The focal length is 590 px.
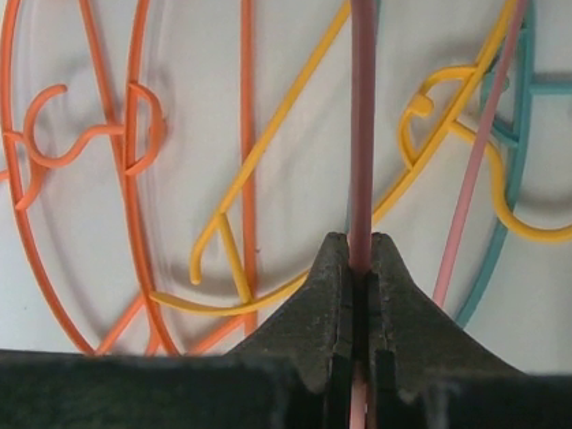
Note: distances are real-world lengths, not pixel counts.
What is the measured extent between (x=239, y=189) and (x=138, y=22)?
0.152 metres

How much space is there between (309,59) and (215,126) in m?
0.082

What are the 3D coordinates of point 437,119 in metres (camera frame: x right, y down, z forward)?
(0.083, -0.052, 0.312)

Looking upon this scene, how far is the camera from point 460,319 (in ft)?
0.976

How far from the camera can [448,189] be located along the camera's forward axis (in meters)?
0.307

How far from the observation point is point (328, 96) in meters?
0.349

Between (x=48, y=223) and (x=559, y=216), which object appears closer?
(x=559, y=216)

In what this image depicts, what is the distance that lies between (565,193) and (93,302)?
1.068ft

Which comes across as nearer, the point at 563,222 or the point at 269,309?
the point at 563,222

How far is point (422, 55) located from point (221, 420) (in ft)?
1.027

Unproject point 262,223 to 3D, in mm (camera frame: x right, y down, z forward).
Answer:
(-13, 5, 369)

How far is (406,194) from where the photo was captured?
32.0cm

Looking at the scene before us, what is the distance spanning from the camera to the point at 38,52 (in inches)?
19.30

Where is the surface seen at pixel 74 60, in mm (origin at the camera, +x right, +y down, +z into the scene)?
(-159, -118, 468)

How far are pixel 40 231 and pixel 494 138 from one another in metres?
0.346

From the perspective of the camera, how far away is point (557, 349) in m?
0.276

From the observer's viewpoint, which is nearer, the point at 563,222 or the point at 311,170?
the point at 563,222

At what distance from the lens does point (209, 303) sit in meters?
0.387

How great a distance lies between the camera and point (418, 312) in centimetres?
9.2

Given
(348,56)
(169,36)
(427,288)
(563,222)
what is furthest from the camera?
(169,36)

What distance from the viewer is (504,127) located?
0.291 meters

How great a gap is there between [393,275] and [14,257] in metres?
0.441

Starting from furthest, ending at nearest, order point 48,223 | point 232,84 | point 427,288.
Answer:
point 48,223 > point 232,84 > point 427,288
